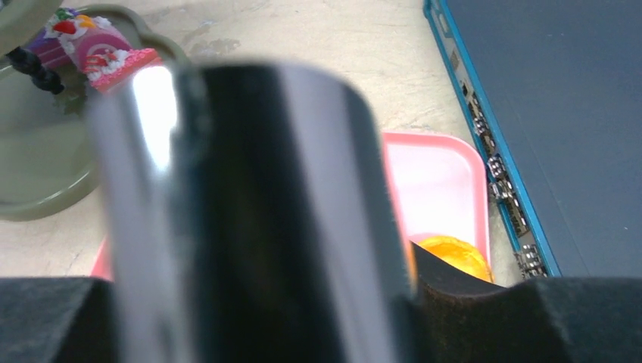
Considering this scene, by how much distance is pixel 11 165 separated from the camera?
0.34 metres

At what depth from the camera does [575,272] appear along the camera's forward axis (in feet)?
0.65

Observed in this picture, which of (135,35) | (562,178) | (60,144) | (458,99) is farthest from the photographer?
(135,35)

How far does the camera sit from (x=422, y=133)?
290 millimetres

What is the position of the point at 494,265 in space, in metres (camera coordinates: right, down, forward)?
(0.125, 0.058, 0.245)

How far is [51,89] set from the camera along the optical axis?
36.3cm

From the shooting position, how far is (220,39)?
38.6 centimetres

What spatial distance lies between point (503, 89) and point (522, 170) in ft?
0.24

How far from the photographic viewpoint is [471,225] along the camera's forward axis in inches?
10.11

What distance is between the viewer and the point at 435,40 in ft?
1.14

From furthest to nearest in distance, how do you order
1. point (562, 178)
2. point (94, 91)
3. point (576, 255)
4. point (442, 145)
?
point (94, 91) > point (442, 145) > point (562, 178) > point (576, 255)

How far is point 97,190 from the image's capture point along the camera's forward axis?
1.028 feet

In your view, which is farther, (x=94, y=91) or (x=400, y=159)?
(x=94, y=91)

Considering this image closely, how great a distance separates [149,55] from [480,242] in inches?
14.51

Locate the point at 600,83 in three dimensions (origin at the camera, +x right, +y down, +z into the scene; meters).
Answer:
(0.215, -0.082, 0.255)

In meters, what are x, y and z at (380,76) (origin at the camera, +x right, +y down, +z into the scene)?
(0.054, -0.114, 0.337)

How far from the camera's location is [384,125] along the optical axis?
310mm

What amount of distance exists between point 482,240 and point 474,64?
14.6 centimetres

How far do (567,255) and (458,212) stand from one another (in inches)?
3.06

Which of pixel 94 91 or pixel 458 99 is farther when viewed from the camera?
pixel 94 91

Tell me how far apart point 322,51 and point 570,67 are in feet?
0.76

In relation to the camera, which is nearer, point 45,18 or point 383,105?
point 45,18

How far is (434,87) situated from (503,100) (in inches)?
3.17
